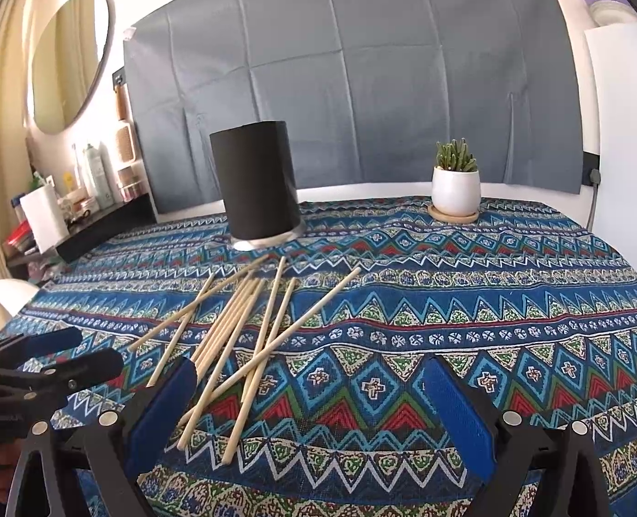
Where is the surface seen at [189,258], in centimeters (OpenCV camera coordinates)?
(-18.4, -0.2, 37.8)

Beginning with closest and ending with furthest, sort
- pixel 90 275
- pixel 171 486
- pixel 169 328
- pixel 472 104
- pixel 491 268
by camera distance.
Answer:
pixel 171 486 → pixel 169 328 → pixel 491 268 → pixel 90 275 → pixel 472 104

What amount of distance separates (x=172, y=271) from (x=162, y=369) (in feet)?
0.633

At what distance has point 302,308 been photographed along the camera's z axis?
240 mm

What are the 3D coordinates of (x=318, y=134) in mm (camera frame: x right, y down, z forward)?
(1, -270, 574)

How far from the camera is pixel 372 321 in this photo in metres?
0.210

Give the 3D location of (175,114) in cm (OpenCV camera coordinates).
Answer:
(-36.0, -37.9, 59.5)

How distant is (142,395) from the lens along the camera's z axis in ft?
0.230

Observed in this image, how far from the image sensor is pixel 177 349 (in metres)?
0.207

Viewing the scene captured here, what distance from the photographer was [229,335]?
0.708 ft

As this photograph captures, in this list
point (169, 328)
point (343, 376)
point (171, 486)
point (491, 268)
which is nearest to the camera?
point (171, 486)

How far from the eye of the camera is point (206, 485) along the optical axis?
102mm

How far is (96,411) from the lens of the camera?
5.57 inches

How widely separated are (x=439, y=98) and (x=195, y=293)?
0.578 metres

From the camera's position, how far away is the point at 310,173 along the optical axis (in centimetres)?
61.9

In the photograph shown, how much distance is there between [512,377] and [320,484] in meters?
0.134

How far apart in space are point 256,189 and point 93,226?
19.55 inches

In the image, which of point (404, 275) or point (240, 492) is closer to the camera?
point (240, 492)

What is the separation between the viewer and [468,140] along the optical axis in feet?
1.692

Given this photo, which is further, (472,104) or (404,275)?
(472,104)

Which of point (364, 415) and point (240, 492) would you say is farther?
point (364, 415)

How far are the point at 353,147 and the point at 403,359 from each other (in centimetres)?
50.3

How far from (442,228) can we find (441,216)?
36mm
